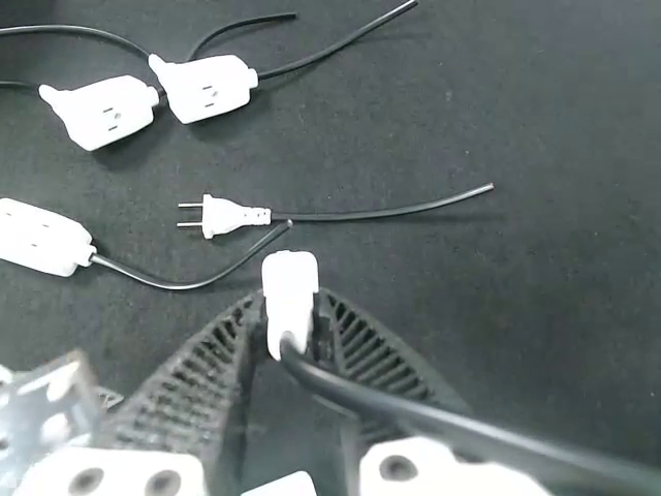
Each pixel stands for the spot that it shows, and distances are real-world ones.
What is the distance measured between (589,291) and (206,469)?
24.3 centimetres

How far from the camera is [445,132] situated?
29.9 cm

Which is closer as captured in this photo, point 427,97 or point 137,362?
point 137,362

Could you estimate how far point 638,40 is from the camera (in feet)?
1.089

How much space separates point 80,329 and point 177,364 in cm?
18.0

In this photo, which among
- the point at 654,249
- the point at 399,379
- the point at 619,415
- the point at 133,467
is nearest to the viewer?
the point at 133,467

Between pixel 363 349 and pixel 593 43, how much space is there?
331 millimetres

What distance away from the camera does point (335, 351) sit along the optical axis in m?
0.108

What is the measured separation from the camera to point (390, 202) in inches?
10.96

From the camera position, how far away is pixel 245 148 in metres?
0.293

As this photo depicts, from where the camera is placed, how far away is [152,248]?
26.5 centimetres

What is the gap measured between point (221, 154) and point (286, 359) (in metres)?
0.205

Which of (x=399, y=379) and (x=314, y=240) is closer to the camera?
(x=399, y=379)

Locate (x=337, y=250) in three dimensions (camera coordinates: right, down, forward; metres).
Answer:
(0.007, 0.005, 0.266)

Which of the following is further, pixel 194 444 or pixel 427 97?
pixel 427 97

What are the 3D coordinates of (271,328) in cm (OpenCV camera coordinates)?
(-1.4, 2.3, 12.5)

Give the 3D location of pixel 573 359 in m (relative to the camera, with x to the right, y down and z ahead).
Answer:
(0.128, 0.060, 0.241)

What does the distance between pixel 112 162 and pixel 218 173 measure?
0.066 meters

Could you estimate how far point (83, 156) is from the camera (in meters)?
0.290

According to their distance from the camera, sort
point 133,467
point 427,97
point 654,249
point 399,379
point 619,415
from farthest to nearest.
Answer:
point 427,97 > point 654,249 > point 619,415 > point 399,379 > point 133,467

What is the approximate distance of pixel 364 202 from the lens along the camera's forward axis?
278mm

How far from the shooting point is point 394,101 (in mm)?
309
